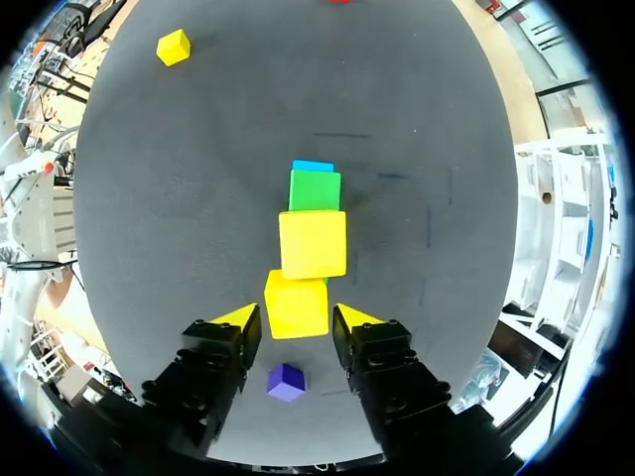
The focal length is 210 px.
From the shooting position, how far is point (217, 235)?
0.177 meters

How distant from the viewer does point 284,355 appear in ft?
0.646

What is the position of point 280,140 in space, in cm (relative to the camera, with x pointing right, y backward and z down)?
(-2.1, -16.9, -7.9)

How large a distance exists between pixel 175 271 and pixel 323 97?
8.67 inches

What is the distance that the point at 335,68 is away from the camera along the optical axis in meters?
0.160

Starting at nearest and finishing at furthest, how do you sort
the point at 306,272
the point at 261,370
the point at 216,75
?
the point at 306,272, the point at 216,75, the point at 261,370

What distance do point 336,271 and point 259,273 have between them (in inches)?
4.20

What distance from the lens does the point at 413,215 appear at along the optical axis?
18.3 cm

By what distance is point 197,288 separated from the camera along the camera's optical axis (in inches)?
7.19

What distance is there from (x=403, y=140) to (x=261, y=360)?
27.2 centimetres

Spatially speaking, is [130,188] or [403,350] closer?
[403,350]

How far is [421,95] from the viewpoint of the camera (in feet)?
0.544

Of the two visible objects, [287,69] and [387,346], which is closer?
[387,346]

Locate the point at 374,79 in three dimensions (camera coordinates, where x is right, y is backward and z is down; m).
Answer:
(0.071, -0.163, -0.153)

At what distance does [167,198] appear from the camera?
0.557ft

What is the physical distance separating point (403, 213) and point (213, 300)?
0.201 m

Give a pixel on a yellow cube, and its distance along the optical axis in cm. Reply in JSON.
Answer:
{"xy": [296, 302], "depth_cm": 9.6}

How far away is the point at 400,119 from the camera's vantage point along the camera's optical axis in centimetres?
17.0
